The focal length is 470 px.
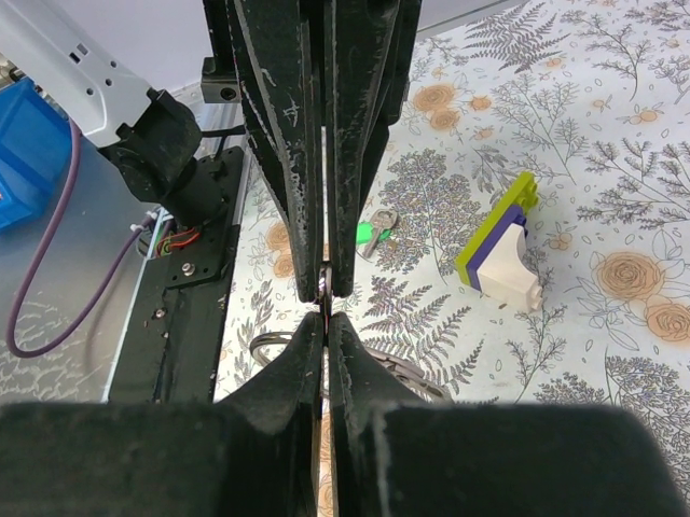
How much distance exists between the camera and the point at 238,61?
15.1cm

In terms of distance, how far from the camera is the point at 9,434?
32 millimetres

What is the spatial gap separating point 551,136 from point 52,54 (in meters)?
0.423

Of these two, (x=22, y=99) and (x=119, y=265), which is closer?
(x=119, y=265)

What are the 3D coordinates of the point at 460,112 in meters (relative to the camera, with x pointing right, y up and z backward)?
(0.118, 0.150, -0.482)

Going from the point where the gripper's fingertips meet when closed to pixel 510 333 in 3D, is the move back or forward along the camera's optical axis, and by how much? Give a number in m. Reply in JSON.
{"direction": "forward", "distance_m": 0.188}

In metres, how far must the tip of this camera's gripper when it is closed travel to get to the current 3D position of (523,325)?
0.231

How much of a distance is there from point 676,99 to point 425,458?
1.557ft

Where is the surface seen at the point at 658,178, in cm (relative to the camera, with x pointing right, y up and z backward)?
(23.9, 6.1, -36.2)

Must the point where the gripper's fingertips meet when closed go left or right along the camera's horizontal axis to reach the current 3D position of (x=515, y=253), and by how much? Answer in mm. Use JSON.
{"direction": "right", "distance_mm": 127}

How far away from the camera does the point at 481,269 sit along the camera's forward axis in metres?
0.337

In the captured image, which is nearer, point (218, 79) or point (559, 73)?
point (218, 79)

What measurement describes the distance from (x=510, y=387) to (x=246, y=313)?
0.241 meters

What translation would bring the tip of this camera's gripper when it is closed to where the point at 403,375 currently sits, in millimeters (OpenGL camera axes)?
(49, -67, -198)

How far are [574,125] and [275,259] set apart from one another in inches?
11.82

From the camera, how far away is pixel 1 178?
64.0 cm

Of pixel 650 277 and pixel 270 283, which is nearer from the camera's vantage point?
pixel 650 277

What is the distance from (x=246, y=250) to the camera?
1.600ft

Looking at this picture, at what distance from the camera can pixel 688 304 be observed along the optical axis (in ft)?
1.000

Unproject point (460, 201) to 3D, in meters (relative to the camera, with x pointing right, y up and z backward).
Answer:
(0.103, 0.050, -0.418)

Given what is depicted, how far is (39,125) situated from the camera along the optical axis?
28.94 inches

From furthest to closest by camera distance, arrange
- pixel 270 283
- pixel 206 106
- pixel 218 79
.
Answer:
pixel 206 106 → pixel 270 283 → pixel 218 79

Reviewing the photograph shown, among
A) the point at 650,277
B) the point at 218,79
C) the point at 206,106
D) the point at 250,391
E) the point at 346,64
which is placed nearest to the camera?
the point at 250,391

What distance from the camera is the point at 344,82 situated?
12.4 cm

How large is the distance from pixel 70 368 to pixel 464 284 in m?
0.416

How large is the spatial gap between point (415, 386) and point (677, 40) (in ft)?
1.288

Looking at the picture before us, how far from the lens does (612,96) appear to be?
1.380ft
